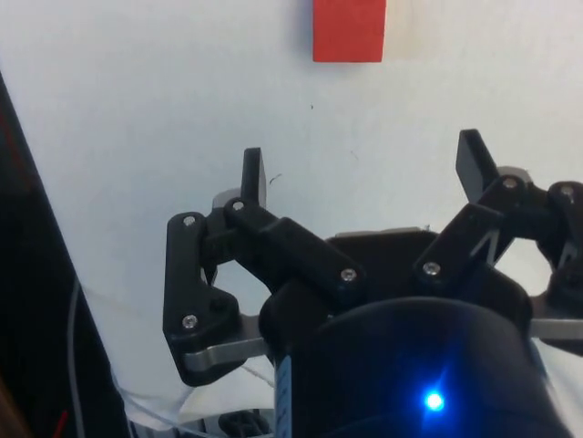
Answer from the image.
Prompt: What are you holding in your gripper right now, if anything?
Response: Nothing.

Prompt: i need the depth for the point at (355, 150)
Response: ~490 mm

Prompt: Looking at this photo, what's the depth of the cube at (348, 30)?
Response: ~377 mm

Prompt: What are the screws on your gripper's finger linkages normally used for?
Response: Fastening parts together.

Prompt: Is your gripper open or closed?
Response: Your gripper is open, with its two fingers spread apart.

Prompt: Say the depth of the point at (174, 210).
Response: ~555 mm

